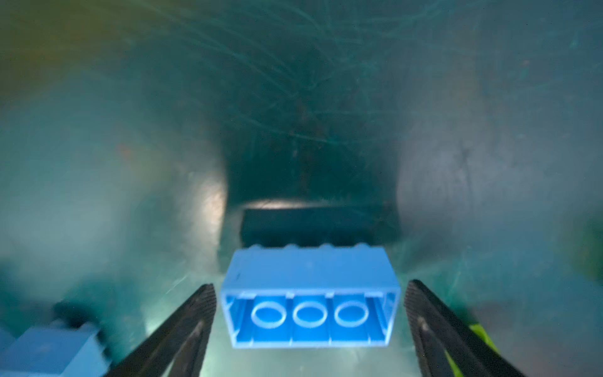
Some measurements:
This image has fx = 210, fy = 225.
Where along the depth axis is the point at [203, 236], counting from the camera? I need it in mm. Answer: It's about 95 mm away.
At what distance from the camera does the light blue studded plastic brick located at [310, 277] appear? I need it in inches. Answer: It's about 3.1 in away.
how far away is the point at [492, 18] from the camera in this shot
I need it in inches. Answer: That's 2.5 in.
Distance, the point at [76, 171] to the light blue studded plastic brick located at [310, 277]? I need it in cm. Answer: Just about 9.7 cm.
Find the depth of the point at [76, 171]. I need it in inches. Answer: The depth is 3.2 in.
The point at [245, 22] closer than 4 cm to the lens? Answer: No.
